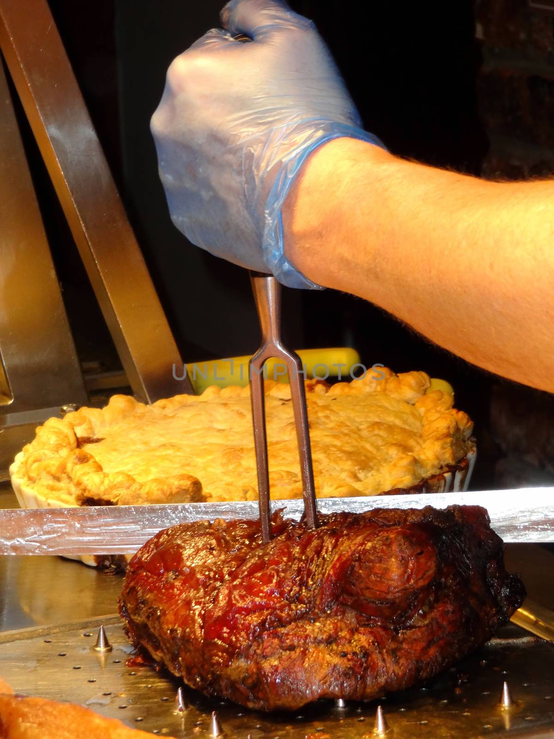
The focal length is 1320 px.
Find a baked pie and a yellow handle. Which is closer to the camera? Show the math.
Baked pie: pixel (225, 457), depth ≈ 74.0 cm
Yellow handle: pixel (274, 369), depth ≈ 92.0 cm
Comparison: 74.0 < 92.0
Closer: baked pie
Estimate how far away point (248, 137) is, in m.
0.556
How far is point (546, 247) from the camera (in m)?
0.436
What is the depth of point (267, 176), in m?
0.539
